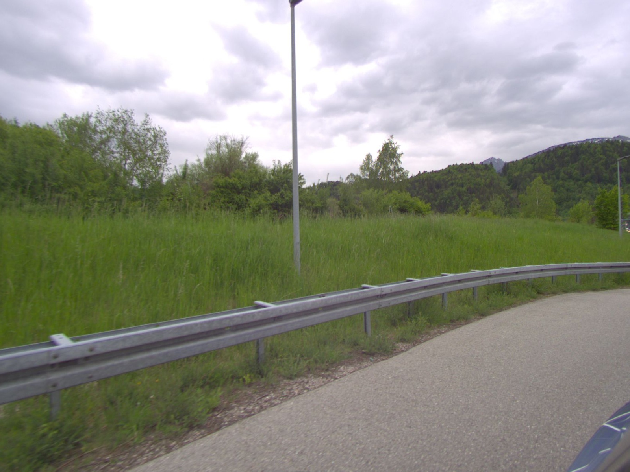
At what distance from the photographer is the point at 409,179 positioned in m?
48.4

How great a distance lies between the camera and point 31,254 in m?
5.62

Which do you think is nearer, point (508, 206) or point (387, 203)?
point (387, 203)

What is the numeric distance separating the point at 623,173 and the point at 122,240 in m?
33.9

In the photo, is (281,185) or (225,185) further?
(281,185)

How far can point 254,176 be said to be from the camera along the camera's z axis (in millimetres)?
16075

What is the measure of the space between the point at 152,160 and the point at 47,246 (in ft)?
33.6

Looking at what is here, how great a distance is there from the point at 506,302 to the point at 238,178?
1064cm

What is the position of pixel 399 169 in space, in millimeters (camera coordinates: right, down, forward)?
(10461, -7966, 49078)

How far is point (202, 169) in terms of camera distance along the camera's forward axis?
18.0 metres

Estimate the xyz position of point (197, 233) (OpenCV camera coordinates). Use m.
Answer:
(-2.53, -0.07, 8.30)

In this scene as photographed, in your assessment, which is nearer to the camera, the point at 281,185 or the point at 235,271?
the point at 235,271

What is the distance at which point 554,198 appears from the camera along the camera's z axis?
62.6m

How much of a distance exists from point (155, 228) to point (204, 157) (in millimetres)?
11445

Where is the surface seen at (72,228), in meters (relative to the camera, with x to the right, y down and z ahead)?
(-4.44, -0.13, 6.99)

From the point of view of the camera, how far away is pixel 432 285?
22.1 ft

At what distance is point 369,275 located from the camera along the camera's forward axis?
28.3 feet

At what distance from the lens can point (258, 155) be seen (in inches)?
717

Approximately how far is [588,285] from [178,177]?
584 inches

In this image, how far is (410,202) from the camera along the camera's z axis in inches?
1119

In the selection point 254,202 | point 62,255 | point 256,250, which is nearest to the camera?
point 62,255

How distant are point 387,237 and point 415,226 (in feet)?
12.6

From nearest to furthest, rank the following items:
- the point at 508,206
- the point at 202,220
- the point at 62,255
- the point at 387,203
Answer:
the point at 62,255 < the point at 202,220 < the point at 387,203 < the point at 508,206
